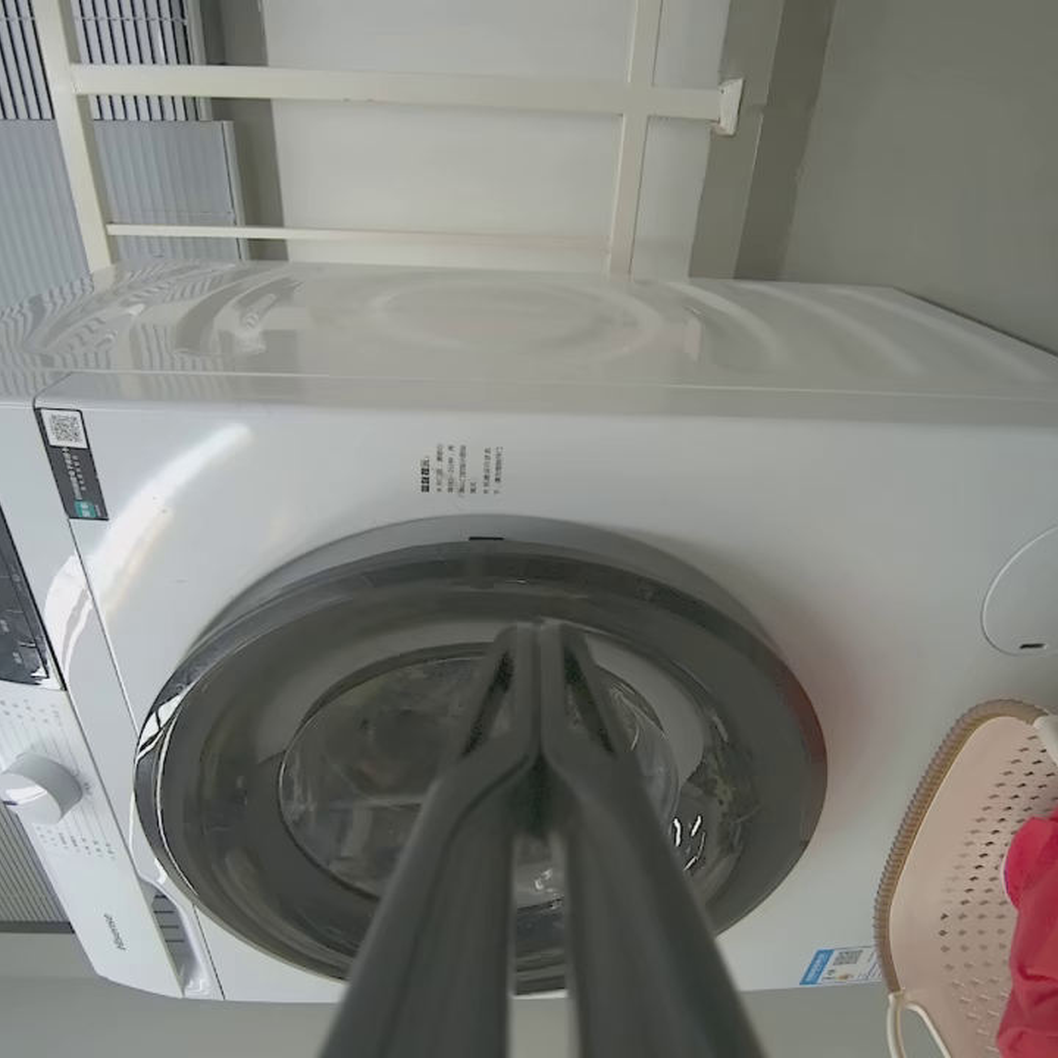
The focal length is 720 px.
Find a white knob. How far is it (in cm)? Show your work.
Position in the image: (37, 788)
Edges: (11, 762), (63, 814)
Size in pixels = sqrt((63 - 11)**2 + (814 - 762)**2) = 74 px
Real size ~ 4.9 cm
Distance = focal length * real size / size in pixels = 720 * 4.9 / 74 = 47.7 cm
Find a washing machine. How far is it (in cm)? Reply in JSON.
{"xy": [246, 475], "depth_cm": 38.2}
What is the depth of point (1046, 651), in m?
0.446
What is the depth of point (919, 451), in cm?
37.9
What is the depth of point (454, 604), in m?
0.369
